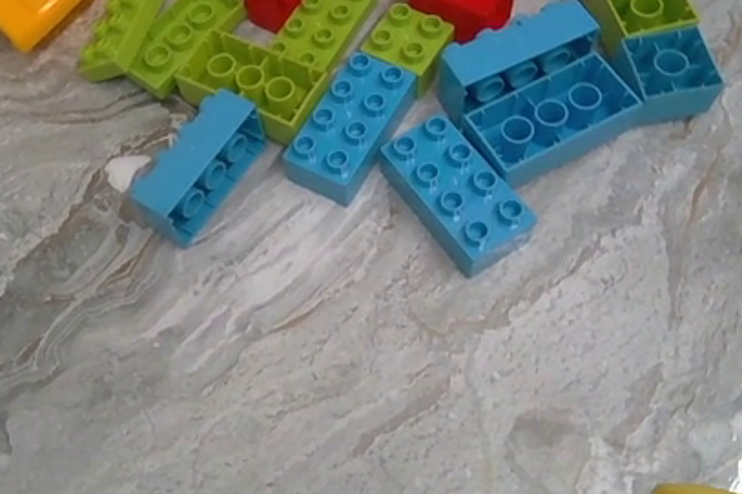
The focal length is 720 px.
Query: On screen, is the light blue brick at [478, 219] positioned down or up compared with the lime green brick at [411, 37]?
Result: Down.
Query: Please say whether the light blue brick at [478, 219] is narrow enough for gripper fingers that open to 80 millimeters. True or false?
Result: True.
